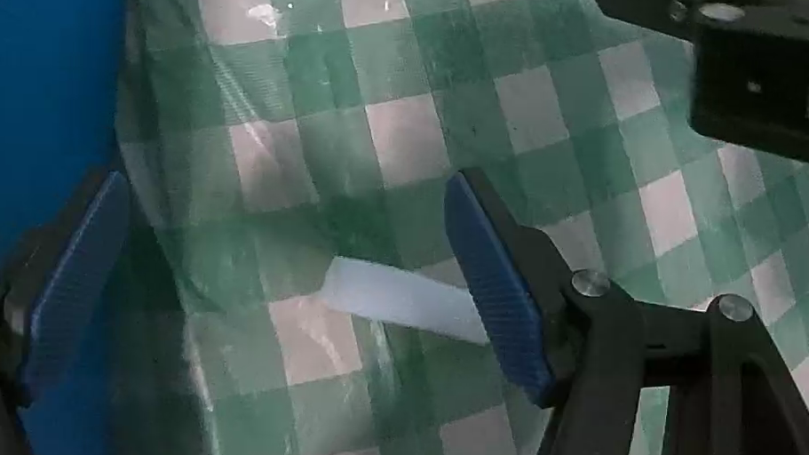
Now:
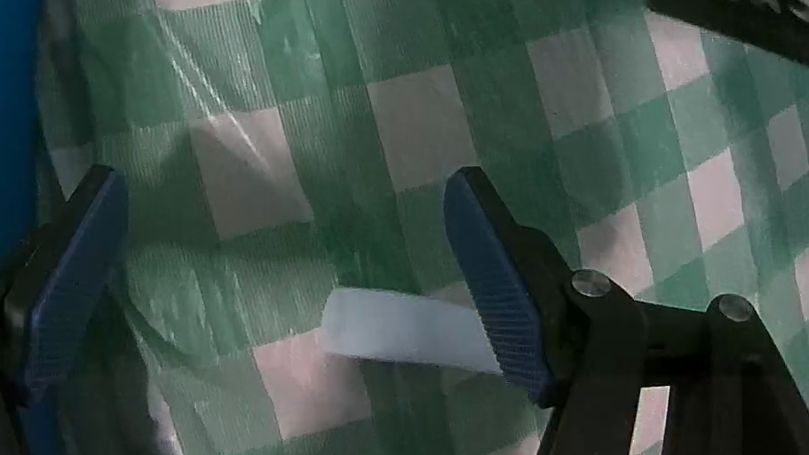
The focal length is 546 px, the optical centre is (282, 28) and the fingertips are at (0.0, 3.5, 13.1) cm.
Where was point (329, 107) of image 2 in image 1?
[335, 120]
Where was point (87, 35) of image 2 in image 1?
[155, 58]
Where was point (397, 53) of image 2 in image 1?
[388, 83]
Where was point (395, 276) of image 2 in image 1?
[382, 250]
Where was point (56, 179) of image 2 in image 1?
[124, 165]
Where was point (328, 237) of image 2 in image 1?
[330, 217]
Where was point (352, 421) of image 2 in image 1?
[346, 372]
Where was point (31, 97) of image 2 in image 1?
[112, 104]
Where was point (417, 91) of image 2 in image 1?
[403, 112]
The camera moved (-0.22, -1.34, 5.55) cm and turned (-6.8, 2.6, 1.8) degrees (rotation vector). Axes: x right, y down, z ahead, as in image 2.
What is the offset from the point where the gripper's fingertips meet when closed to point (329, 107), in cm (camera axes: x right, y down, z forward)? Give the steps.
Same point in image 1: (335, 120)
Lens distortion: small
Without the rotation = (335, 120) rotated by (6.8, -2.6, -1.8) degrees = (311, 53)
Parallax in y = 53 - 107 = -54 px
Pixels from centre = 53 - 28 = 25 px
Depth = (focal length * move down - pixels from centre * move ahead) / parallax = (546 * (-1.34) - 25 * 5.55) / (-54) = (-731.64 - 138.75) / (-54) = -870.39 / (-54) = 16.1 cm
Right of the camera = (x - centre x) * depth / focal length = (329 - 282) * 16.1 / 546 = 1.4 cm
Down from the camera = (y - centre y) * depth / focal length = (107 - 28) * 16.1 / 546 = 2.3 cm
Offset = (right, down, depth) - fingertips = (1.4, 2.3, 16.1) - (0.0, 3.5, 13.1) = (1.4, -1.2, 3.0) cm
If I closed now, would that point be between the fingertips? no
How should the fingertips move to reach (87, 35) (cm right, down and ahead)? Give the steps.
Same point in image 1: (155, 58)
Lens distortion: too large to triangulate
Depth ~ 15.7 cm
Right of the camera ~ -5.9 cm
Down from the camera ~ 0.2 cm
Offset = (right, down, depth) - fingertips = (-5.9, 0.2, 15.7) - (0.0, 3.5, 13.1) = (-5.9, -3.3, 2.6) cm
If I closed now, would that point be between the fingertips? no
